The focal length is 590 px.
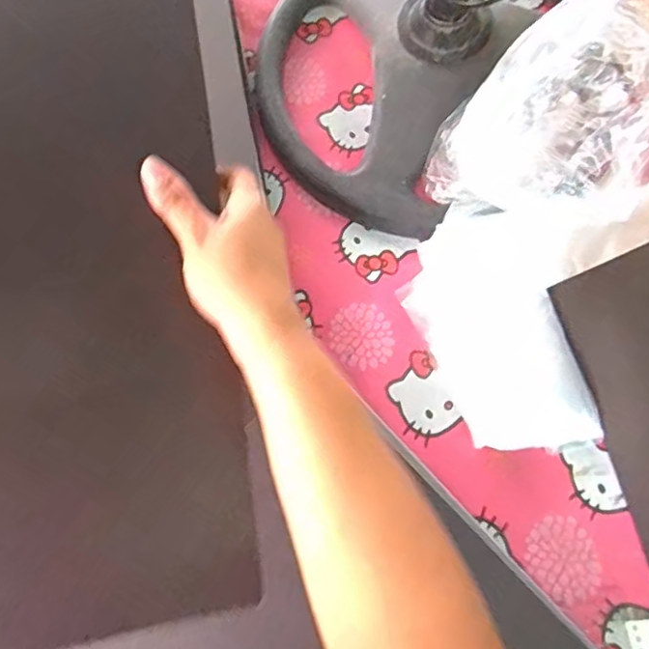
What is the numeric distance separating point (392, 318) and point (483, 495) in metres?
0.18

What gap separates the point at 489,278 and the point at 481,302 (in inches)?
1.05

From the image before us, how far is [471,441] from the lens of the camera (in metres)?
0.55

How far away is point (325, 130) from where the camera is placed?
658 mm

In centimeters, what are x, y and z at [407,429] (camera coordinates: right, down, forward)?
(7.7, 9.7, 56.0)

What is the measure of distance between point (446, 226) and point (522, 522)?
0.28 metres

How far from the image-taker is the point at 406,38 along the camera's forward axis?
1.927ft

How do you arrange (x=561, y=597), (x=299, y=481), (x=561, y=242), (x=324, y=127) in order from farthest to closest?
(x=324, y=127) > (x=561, y=242) > (x=561, y=597) > (x=299, y=481)

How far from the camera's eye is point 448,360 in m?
0.57

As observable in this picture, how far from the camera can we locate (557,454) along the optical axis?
544 millimetres

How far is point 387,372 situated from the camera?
575 millimetres

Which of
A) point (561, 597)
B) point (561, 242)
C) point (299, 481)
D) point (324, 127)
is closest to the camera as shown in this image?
point (299, 481)

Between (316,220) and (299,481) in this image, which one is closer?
(299,481)

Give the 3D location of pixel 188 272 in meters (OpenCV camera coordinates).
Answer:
(-0.080, -0.031, 0.343)

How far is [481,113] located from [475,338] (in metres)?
0.22

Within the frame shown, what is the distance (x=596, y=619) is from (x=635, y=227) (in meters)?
0.37

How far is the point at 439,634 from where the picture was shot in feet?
0.95

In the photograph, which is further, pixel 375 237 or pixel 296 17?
pixel 296 17

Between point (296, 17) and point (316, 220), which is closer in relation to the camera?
point (316, 220)

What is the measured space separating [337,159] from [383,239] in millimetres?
109

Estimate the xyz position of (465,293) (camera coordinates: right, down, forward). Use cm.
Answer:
(14.0, -3.2, 59.2)

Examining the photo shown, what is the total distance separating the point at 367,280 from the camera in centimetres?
60.5

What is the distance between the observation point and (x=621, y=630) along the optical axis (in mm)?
505
